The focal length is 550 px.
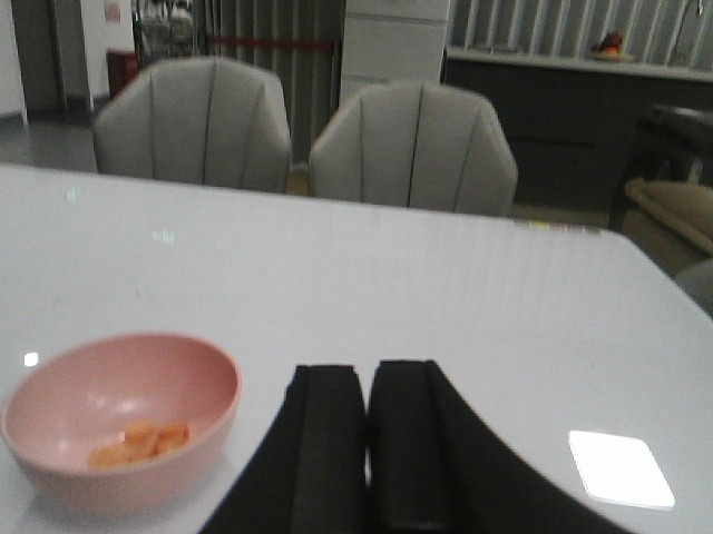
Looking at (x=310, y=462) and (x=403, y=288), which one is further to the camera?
(x=403, y=288)

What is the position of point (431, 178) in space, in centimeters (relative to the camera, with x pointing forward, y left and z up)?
(132.8, -19.0, 18.3)

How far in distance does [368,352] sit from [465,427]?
1.367ft

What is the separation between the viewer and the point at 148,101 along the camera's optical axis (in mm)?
1370

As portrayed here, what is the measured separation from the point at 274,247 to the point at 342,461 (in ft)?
2.116

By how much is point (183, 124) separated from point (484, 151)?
2.465ft

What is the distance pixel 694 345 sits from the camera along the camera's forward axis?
0.567 m

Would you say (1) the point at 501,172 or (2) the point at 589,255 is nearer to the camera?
(2) the point at 589,255

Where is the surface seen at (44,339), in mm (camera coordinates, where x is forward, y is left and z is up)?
(483, 270, -75)

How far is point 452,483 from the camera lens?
0.082 metres

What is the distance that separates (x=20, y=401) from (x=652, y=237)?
1517mm

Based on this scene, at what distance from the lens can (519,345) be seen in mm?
537

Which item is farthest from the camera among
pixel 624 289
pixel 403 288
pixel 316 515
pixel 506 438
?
pixel 624 289

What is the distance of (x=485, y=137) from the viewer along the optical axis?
125.2 centimetres

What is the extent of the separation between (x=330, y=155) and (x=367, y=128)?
0.128 meters

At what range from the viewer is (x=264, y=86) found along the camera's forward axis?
1366 millimetres

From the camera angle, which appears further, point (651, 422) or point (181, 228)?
point (181, 228)

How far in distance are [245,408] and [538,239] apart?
56.9 centimetres

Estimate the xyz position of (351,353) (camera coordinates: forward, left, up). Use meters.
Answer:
(0.499, 0.002, -0.090)

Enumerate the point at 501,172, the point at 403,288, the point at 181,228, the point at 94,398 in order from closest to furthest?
the point at 94,398
the point at 403,288
the point at 181,228
the point at 501,172

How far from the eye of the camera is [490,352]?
0.522 meters

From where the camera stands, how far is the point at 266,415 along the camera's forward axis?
0.413m

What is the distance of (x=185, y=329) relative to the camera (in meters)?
0.516
